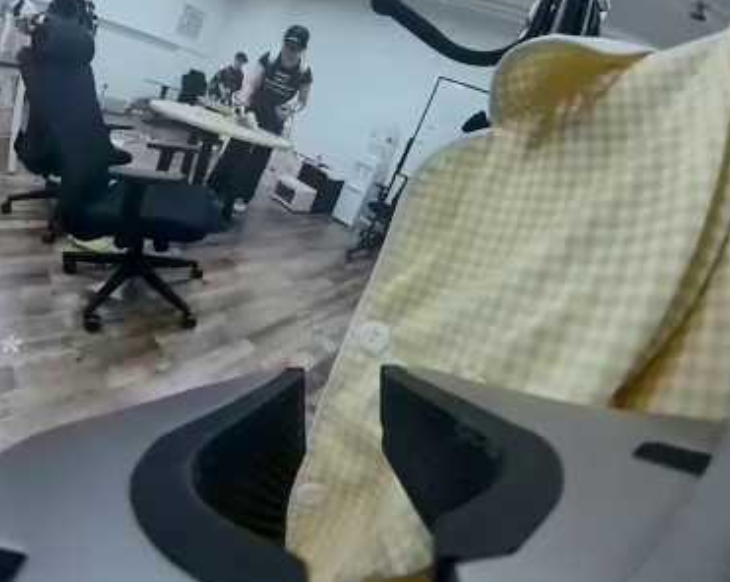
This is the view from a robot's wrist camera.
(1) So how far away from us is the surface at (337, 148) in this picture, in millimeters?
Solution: Depth: 3335 millimeters.
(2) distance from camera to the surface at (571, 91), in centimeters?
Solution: 9.9 centimeters, roughly.
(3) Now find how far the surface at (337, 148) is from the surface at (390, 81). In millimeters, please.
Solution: Best guess: 1036 millimeters.
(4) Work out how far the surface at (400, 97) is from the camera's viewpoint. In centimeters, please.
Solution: 289.8 centimeters or so.
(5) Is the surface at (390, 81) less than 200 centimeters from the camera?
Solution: No
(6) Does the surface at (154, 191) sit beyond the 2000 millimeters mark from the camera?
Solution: No
